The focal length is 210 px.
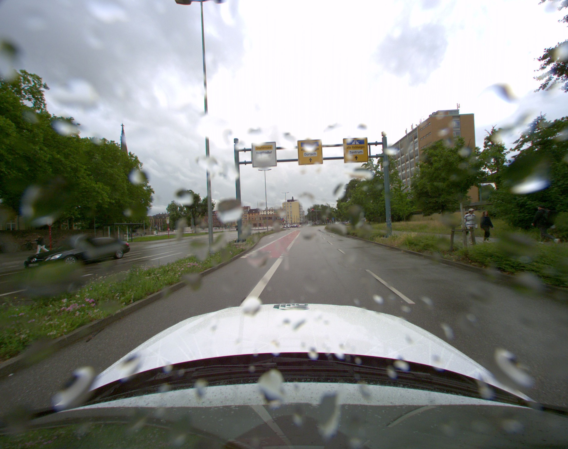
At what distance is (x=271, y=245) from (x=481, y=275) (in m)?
12.3

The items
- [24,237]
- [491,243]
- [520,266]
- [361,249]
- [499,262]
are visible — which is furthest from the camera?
[24,237]

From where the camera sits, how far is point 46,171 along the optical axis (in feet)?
57.4

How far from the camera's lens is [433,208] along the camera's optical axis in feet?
93.0

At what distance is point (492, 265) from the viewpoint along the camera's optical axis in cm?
607

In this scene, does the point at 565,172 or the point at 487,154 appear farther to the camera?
the point at 565,172

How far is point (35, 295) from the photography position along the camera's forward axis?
4622mm

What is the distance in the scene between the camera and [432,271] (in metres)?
6.39

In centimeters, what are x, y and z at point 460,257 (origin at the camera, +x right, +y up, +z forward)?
(621, -122, 766)

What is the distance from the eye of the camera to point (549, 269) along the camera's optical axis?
4567mm

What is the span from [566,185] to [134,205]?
52218 mm

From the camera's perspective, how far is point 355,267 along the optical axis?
7331mm

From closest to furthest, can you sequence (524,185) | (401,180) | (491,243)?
1. (491,243)
2. (524,185)
3. (401,180)

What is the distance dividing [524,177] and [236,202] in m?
18.5

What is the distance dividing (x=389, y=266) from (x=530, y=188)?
528 inches

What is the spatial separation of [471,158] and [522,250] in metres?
4.17

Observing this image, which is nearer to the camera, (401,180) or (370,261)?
(370,261)

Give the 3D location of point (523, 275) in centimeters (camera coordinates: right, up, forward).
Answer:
(533, -116, 481)

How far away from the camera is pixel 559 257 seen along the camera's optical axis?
447 cm

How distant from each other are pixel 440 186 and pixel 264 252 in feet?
28.9

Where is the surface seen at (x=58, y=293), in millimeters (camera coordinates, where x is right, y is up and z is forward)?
(-4643, -1400, 4306)

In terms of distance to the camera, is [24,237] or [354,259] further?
[24,237]

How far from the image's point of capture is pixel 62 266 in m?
10.8
